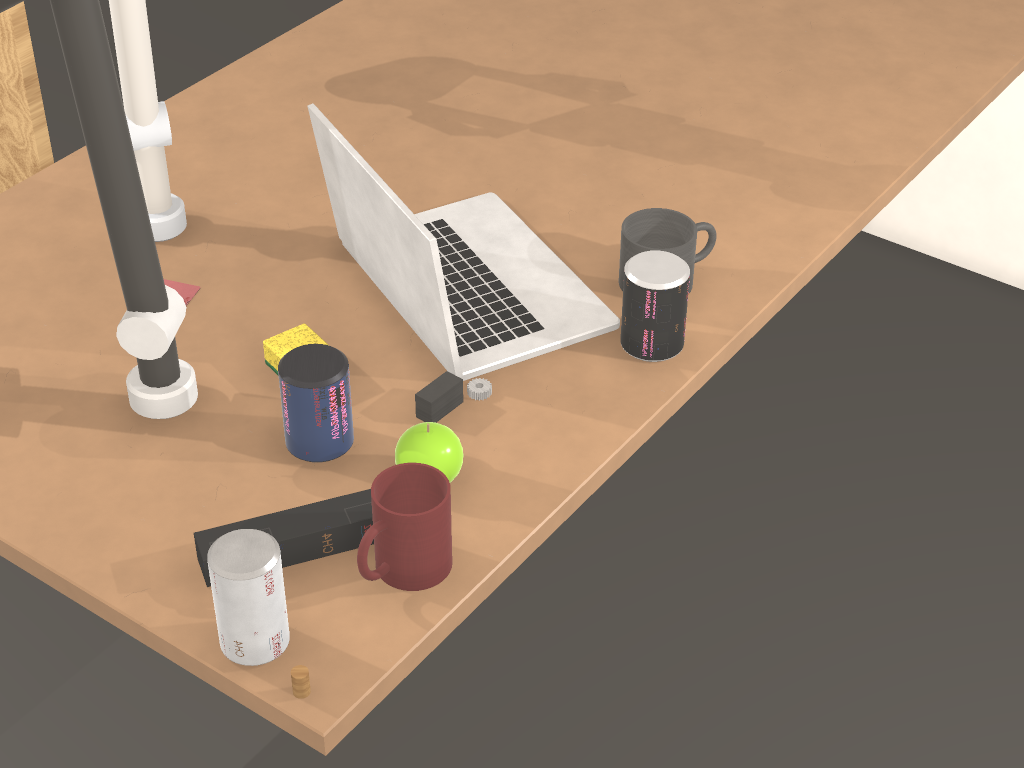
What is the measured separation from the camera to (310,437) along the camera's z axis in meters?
1.822

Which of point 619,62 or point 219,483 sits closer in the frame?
point 219,483

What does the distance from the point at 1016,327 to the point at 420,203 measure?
1349 millimetres

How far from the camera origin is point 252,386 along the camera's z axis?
195.0cm

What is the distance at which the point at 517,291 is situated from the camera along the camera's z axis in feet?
6.804

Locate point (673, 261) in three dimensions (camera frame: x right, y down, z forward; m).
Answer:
(0.183, -0.139, 1.953)

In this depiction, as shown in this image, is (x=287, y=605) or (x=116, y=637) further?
(x=116, y=637)

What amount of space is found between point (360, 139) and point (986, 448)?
1187 mm

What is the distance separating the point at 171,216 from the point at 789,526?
110.6cm

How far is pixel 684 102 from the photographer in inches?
96.57

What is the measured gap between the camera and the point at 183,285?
2100mm

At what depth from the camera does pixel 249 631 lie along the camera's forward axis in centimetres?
159.0

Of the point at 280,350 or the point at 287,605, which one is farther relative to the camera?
the point at 280,350

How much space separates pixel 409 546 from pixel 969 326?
173.7 cm

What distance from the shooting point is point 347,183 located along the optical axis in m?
2.019

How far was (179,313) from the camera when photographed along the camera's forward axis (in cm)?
186.5

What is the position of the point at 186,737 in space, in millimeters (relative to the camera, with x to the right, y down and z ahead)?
(-447, 486, 2371)
